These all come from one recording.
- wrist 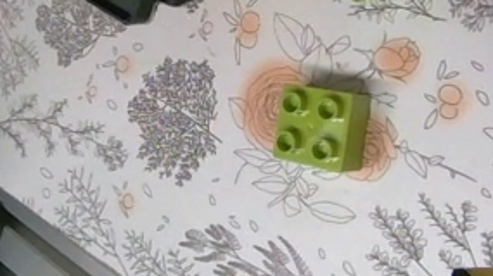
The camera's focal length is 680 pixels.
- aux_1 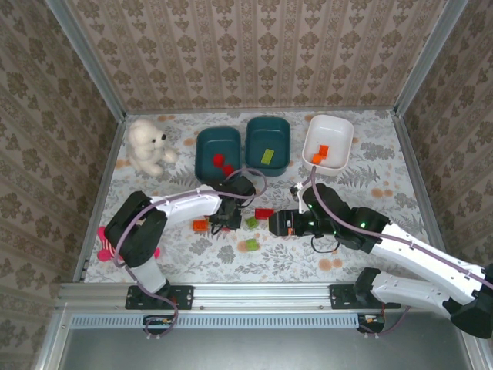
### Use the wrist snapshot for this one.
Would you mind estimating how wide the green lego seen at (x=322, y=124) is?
0.037m

